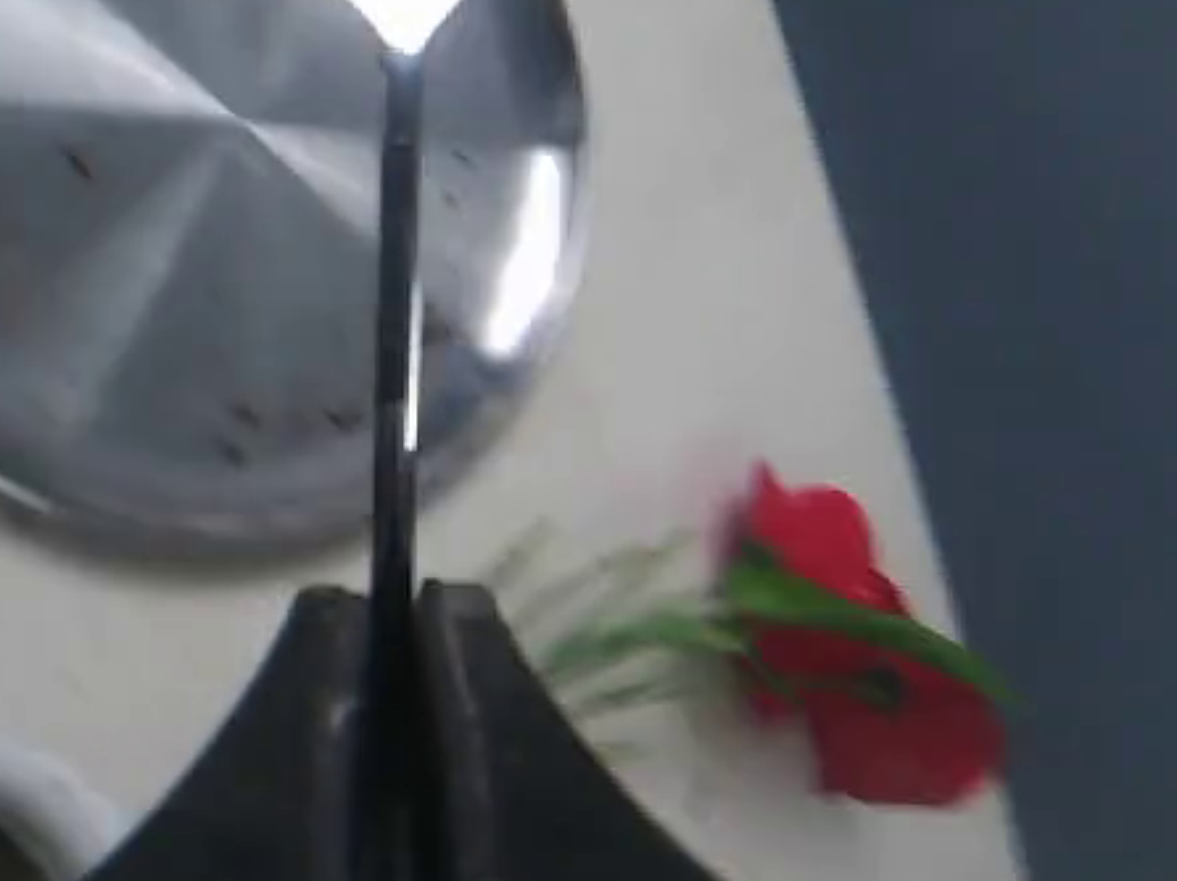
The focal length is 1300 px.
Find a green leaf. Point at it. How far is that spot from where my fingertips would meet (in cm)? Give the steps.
Where the fingertips would meet: at (394, 678), depth: about 12.0 cm
Green leaf: at (758, 592), depth: about 44.8 cm
Forward = object depth - fingertip depth = 44.8 - 12.0 = 32.8 cm
Right of the fingertips: about 12.3 cm
Down from the fingertips: about 5.7 cm
Total distance = sqrt(forward^2 + right^2 + down^2) = sqrt(32.8^2 + 12.3^2 + 5.7^2) = 35.5 cm
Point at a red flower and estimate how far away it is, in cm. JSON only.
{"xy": [906, 731], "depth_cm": 46.3}
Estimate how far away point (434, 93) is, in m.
0.422
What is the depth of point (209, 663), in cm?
36.2
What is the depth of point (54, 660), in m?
0.335
